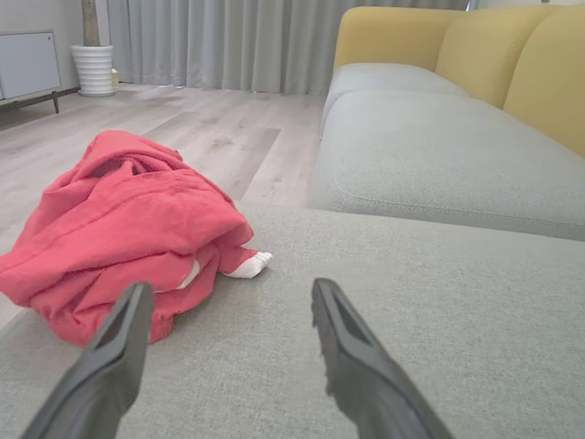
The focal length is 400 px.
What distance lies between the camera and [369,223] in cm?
49.6

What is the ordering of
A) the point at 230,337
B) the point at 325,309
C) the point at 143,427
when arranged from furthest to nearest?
the point at 230,337 > the point at 143,427 > the point at 325,309

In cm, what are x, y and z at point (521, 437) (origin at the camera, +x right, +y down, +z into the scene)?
(12.8, 12.2, 23.1)

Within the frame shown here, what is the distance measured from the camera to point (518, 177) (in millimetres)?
730

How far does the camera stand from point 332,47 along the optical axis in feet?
12.000

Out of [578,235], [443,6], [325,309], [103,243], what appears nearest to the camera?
[325,309]

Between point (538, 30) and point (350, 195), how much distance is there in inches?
46.65

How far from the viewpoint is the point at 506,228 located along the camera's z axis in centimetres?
66.1

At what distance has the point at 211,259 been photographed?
310 millimetres

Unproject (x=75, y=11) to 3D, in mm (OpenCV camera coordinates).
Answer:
(-1699, -1651, 3067)

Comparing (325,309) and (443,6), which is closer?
(325,309)

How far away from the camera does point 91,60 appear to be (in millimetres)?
3063

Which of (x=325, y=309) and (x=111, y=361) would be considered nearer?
(x=111, y=361)

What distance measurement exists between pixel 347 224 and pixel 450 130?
0.601 meters

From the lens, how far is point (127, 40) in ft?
12.279

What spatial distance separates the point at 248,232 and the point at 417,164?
0.483 m

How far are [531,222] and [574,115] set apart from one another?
2.115ft

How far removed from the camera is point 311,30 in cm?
361.7

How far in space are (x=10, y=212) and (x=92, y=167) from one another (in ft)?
3.950

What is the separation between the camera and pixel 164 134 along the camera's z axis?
2.243 metres

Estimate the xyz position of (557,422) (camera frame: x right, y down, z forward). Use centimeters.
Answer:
(15.3, 11.8, 24.2)

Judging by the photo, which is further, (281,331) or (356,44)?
(356,44)

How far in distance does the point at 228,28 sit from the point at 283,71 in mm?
611
